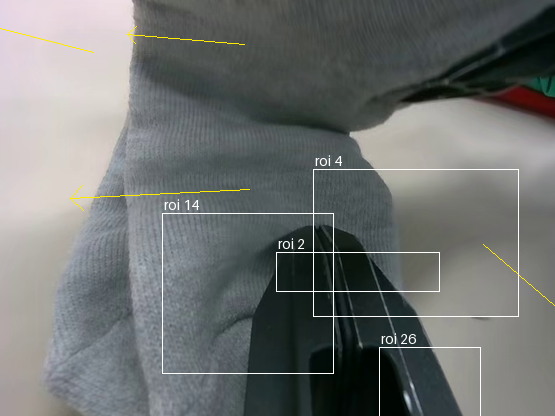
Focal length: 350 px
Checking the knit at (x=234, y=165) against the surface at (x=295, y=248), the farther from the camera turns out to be the knit at (x=234, y=165).
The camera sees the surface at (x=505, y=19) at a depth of 6.8 centimetres.
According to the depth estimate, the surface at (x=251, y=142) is 10.2 centimetres from the camera.
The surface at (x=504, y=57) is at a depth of 7.5 centimetres.
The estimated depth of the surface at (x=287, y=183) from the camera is 10.3 centimetres.
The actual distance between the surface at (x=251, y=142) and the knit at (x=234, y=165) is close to 0.9 centimetres.
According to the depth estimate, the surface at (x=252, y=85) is 9.2 centimetres from the camera.
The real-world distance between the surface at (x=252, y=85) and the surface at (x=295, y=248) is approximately 4.7 centimetres.
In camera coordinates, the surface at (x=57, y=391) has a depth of 6.4 centimetres.
